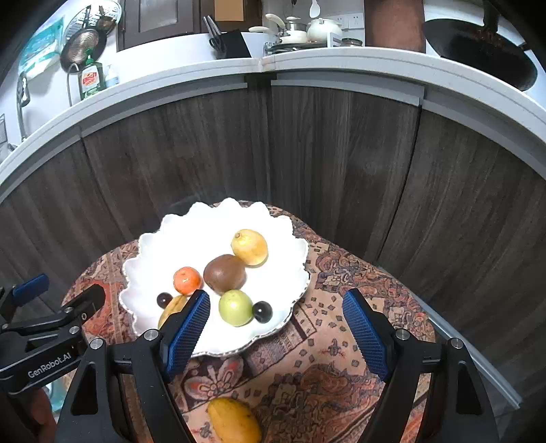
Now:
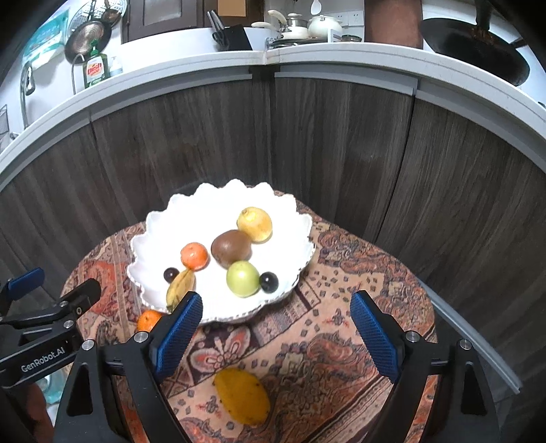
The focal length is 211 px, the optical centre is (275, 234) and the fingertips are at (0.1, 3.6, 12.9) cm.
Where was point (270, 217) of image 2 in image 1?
[265, 240]
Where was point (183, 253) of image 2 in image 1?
[175, 278]
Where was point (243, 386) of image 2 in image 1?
[234, 417]
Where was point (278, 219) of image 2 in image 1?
[274, 242]
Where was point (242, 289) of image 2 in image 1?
[234, 319]
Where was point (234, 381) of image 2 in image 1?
[226, 410]
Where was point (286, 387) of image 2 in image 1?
[278, 417]
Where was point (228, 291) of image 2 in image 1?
[221, 320]
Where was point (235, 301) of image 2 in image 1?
[228, 329]
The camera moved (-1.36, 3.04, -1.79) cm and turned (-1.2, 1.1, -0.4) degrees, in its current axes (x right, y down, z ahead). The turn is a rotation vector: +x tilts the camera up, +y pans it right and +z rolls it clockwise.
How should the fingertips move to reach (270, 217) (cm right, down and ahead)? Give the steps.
In image 1: (265, 240)
Lens distortion: small
With the camera's turn undone = (265, 240) rotated by (1.2, -1.1, 0.4) degrees = (261, 235)
Parallax in y = 235 - 217 = 18 px
Pixels from centre = 235 - 234 = 1 px
Depth = (focal length * move down - pixels from centre * move ahead) / parallax = (211 * 3.04 - 1 * (-1.79)) / 18 = (641.44 - (-1.79)) / 18 = 643.23 / 18 = 35.7 cm
Right of the camera = (x - centre x) * depth / focal length = (270 - 275) * 35.7 / 211 = -0.8 cm
Down from the camera = (y - centre y) * depth / focal length = (217 - 234) * 35.7 / 211 = -2.9 cm
From the fingertips = (right, down, depth) - fingertips = (-0.8, -2.9, 35.7) - (0.1, 3.6, 12.9) = (-0.9, -6.5, 22.8) cm
Between the fingers? no
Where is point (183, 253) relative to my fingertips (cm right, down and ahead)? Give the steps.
In image 1: (175, 278)
Lens distortion: too large to triangulate
Estimated depth: about 30.4 cm
Right of the camera: about -14.4 cm
Down from the camera: about 3.0 cm
From the fingertips = (right, down, depth) - fingertips = (-14.4, 3.0, 30.4) - (0.1, 3.6, 12.9) = (-14.5, -0.6, 17.5) cm
Between the fingers? no
